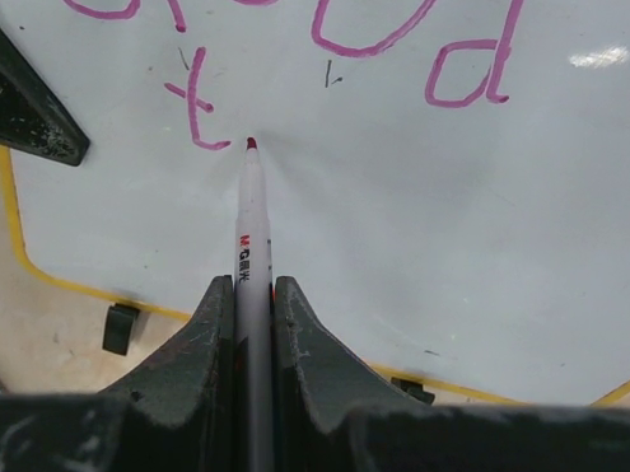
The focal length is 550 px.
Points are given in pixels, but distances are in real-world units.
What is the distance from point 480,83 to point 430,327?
0.128 meters

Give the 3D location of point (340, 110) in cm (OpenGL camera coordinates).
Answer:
(0.8, 4.1, -17.7)

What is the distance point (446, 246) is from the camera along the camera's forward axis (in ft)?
0.715

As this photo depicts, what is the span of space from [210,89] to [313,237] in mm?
75

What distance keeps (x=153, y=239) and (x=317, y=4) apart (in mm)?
128

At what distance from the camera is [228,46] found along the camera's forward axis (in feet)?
0.540

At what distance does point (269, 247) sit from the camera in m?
0.153

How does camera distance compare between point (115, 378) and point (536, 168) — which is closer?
point (536, 168)

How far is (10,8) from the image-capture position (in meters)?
0.161

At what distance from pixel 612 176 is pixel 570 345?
0.331ft

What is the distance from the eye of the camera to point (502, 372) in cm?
27.9

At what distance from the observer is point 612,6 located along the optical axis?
14.5 cm

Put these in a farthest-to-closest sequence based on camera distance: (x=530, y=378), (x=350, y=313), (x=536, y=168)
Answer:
(x=530, y=378) > (x=350, y=313) > (x=536, y=168)

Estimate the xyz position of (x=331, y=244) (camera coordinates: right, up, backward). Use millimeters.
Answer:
(6, -3, -225)

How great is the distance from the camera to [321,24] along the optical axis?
157mm

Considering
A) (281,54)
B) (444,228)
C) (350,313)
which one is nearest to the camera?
(281,54)

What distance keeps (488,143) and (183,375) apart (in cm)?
13.5

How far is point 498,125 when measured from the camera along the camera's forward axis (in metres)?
0.176

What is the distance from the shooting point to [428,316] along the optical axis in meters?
0.252

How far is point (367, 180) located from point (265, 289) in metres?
0.082

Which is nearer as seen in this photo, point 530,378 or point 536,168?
point 536,168

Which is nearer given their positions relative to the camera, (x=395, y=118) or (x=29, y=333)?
(x=395, y=118)

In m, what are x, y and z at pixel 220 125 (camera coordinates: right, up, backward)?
(-0.033, 0.038, -0.187)
